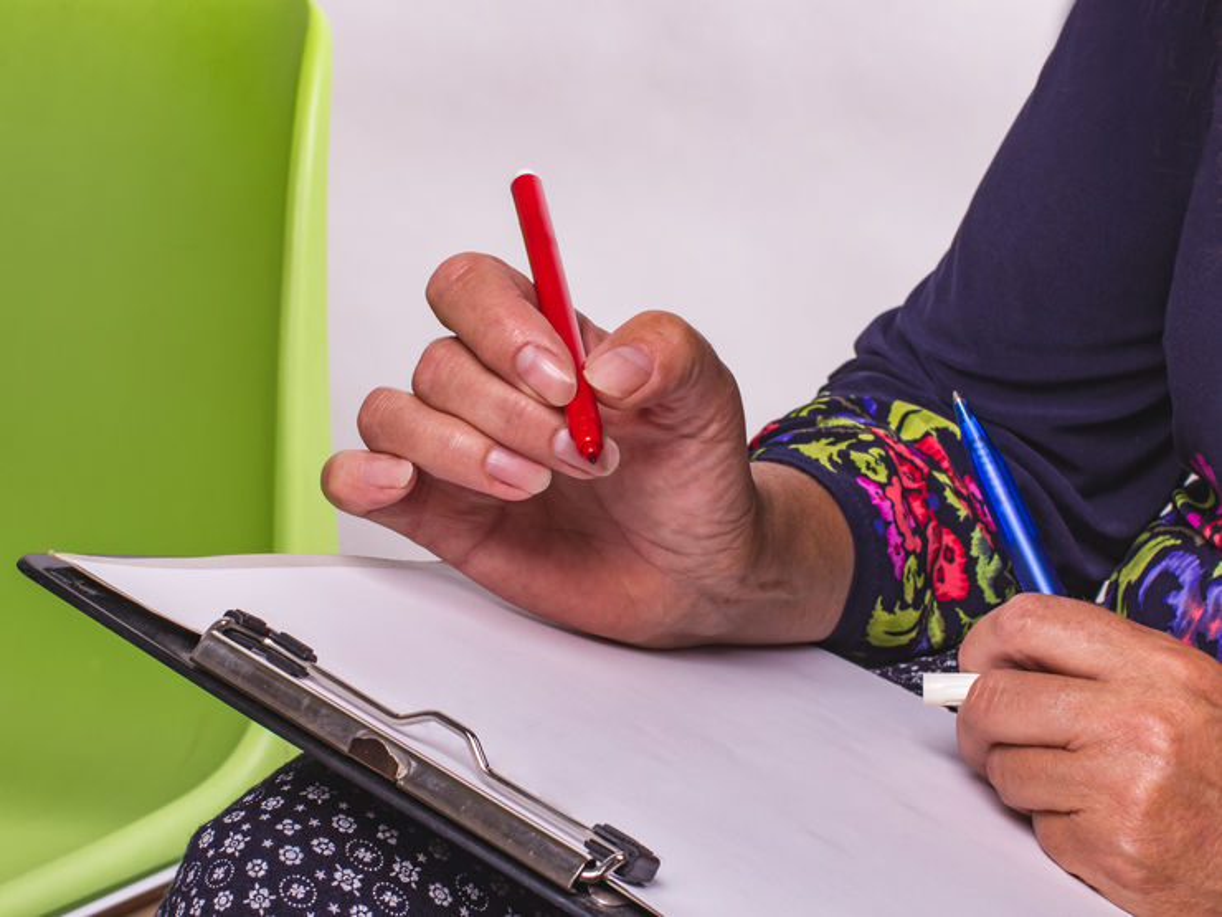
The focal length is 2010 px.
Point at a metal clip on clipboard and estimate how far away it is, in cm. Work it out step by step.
Pixel: (410, 767)
Edge pixels: (205, 631), (644, 883)
Span in the image = √((644 - 205)² + (883 - 631)²) = 506 px
Real span ≈ 13.1 cm
Distance = focal length · real span / span in the image = 2010 · 13.1 / 506 = 52.0 cm
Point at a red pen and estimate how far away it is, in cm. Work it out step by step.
Pixel: (558, 308)
Edge pixels: (522, 172), (595, 460)
Span in the image = √((595 - 522)² + (460 - 172)²) = 297 px
Real span ≈ 9.5 cm
Distance = focal length · real span / span in the image = 2010 · 9.5 / 297 = 64.3 cm
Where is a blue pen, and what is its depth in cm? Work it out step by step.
Pixel: (1008, 508)
Edge pixels: (955, 394), (1047, 593)
Span in the image = √((1047 - 955)² + (593 - 394)²) = 219 px
Real span ≈ 8.0 cm
Distance = focal length · real span / span in the image = 2010 · 8.0 / 219 = 73.4 cm
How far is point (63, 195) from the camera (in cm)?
97.9
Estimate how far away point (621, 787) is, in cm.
53.7
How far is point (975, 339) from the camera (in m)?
0.81
